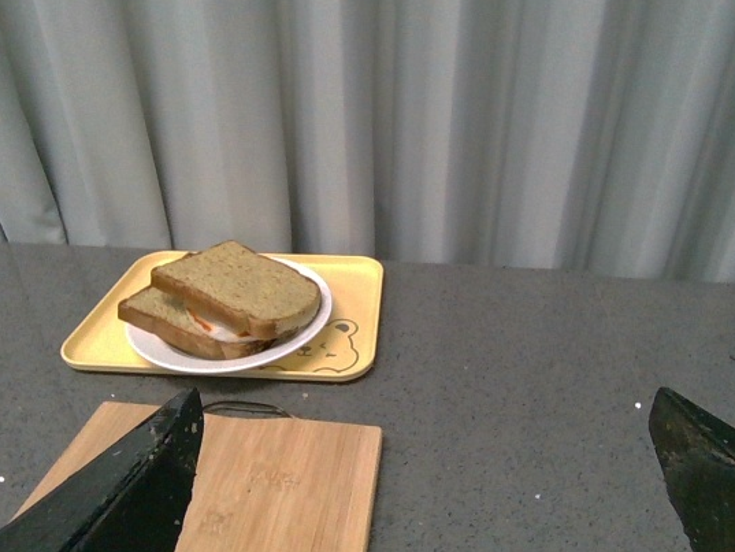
| depth difference (point (x=711, y=311) farther than point (x=706, y=371)) | 3.6 in |
| dist point (x=277, y=378) to point (x=706, y=371) | 16.2 in |
| estimated 3D distance, point (x=559, y=26) to point (x=659, y=19) | 4.2 in |
